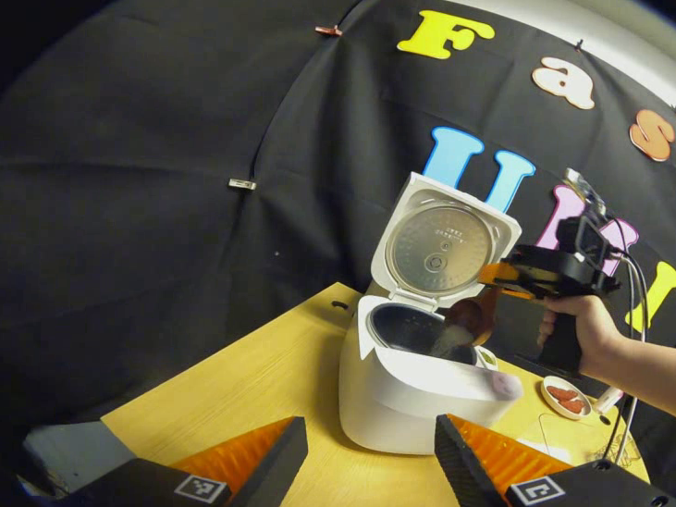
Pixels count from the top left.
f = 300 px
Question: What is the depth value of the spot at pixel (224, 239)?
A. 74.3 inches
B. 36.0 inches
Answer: B.

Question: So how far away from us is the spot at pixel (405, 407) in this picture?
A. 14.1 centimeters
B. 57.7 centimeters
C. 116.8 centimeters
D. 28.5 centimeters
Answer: D.

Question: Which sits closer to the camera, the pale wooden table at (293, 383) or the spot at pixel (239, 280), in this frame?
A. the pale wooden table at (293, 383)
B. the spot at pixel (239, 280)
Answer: A.

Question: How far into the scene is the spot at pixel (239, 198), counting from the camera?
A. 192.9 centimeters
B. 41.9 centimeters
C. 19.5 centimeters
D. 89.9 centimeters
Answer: D.

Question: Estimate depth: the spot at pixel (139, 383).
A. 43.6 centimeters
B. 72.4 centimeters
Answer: B.

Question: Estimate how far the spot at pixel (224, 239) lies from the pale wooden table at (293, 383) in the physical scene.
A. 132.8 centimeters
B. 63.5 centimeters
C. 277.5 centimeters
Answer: B.

